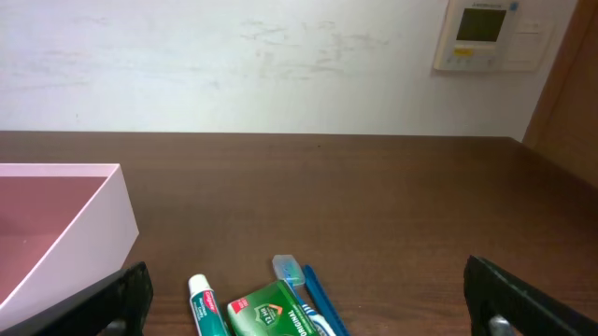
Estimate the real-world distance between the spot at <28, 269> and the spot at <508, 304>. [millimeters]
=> Straight line: 399 mm.
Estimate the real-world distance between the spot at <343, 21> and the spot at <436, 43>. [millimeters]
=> Straight line: 187 mm.
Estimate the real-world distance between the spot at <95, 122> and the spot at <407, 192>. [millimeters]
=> Straight line: 590 mm.
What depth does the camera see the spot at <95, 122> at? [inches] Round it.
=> Approximately 23 in.
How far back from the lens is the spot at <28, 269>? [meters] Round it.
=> Estimated at 0.30 m.
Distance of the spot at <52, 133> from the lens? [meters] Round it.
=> I'd say 0.58 m.
